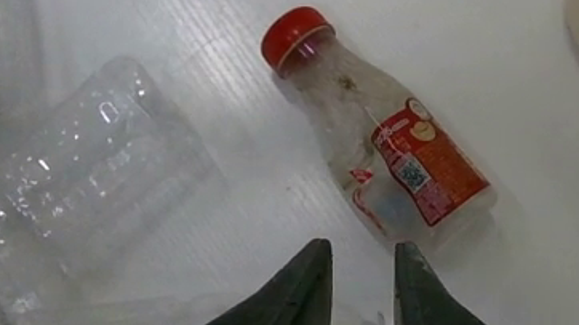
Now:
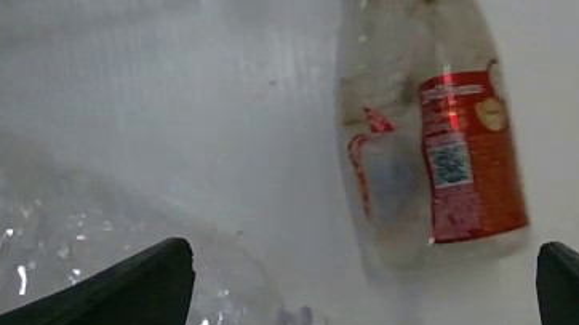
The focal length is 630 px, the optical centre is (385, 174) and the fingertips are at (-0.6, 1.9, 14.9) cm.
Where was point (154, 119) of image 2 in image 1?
[227, 249]
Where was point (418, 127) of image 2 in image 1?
[384, 164]
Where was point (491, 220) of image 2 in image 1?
[456, 194]
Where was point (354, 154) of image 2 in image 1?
[358, 203]
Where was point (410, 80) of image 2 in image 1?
[366, 139]
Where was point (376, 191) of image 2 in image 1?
[382, 217]
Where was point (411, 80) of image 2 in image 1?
[366, 139]
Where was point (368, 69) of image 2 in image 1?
[340, 147]
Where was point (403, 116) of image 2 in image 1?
[374, 163]
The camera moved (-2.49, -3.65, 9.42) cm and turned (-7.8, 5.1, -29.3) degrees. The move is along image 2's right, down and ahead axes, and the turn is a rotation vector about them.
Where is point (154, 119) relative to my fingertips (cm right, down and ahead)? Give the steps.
Match in image 1: (227, 249)
Lens distortion: small
Corrected for the turn = (227, 249) rotated by (7.8, -5.1, 29.3) degrees = (172, 64)
Disparity in y = 64 - 119 = -55 px
Pixels from centre = 64 - 174 = -110 px
Depth = (focal length · move down - pixels from centre · move ahead) / disparity = (630 · (-3.65) - (-110) · 9.42) / (-55) = (-2299.5 - (-1036.2)) / (-55) = -1263.3 / (-55) = 23.0 cm
Right of the camera = (x - centre x) · depth / focal length = (154 - 385) · 23.0 / 630 = -8.4 cm
Down from the camera = (y - centre y) · depth / focal length = (119 - 174) · 23.0 / 630 = -2.0 cm
Offset = (right, down, depth) - fingertips = (-8.4, -2.0, 23.0) - (-0.6, 1.9, 14.9) = (-7.8, -3.9, 8.1) cm
Would the fingertips close on that exact spot? no
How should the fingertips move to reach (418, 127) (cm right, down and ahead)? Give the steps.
Match in image 1: (384, 164)
Lens distortion: small
Corrected for the turn = (384, 164) rotated by (7.8, -5.1, 29.3) degrees = (357, 68)
Disparity in x = 357 - 418 = -61 px
Pixels from centre = 357 - 385 = -28 px
Depth = (focal length · move right - pixels from centre · move ahead) / disparity = (630 · (-2.49) - (-28) · 9.42) / (-61) = (-1568.7 - (-263.76)) / (-61) = -1304.94 / (-61) = 21.4 cm
Right of the camera = (x - centre x) · depth / focal length = (418 - 385) · 21.4 / 630 = 1.1 cm
Down from the camera = (y - centre y) · depth / focal length = (127 - 174) · 21.4 / 630 = -1.6 cm
Offset = (right, down, depth) - fingertips = (1.1, -1.6, 21.4) - (-0.6, 1.9, 14.9) = (1.7, -3.5, 6.5) cm
Would the fingertips close on that exact spot? no
